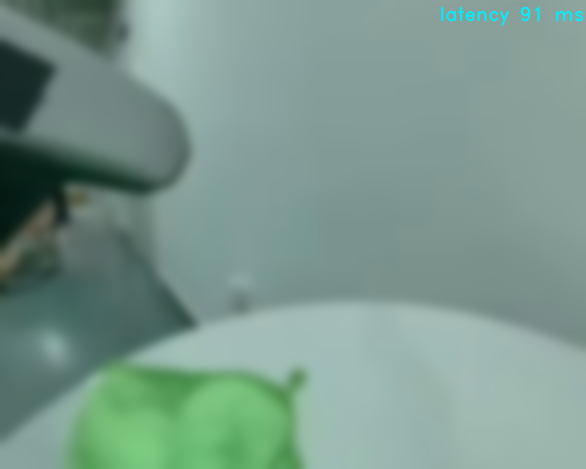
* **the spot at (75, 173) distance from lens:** 10 centimetres
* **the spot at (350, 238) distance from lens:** 73 centimetres
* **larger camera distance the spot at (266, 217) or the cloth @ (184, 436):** the spot at (266, 217)
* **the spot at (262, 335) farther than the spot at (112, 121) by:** 15 centimetres
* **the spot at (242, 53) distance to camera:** 104 centimetres
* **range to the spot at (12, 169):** 10 centimetres
